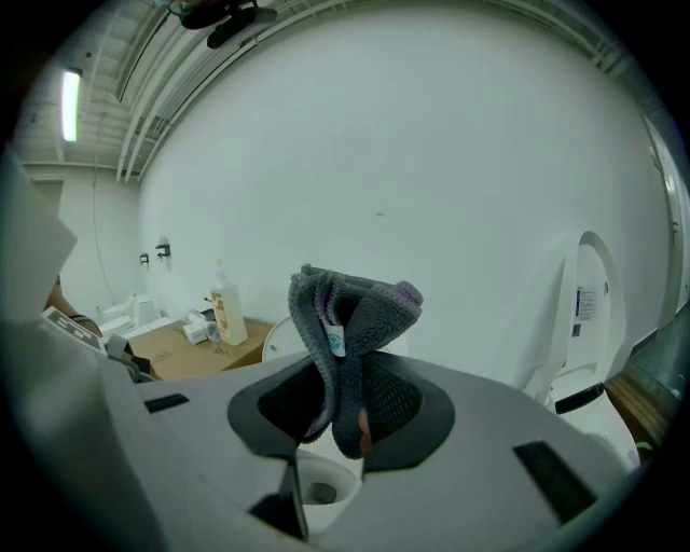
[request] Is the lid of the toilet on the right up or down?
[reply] The lid is up.
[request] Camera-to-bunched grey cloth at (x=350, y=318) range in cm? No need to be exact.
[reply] 10 cm
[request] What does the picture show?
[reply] A gripper holds a grey cloth in a white-walled room with toilets and a brown surface holding a bottle and other items.
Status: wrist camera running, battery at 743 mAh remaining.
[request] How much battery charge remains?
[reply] 743 mAh
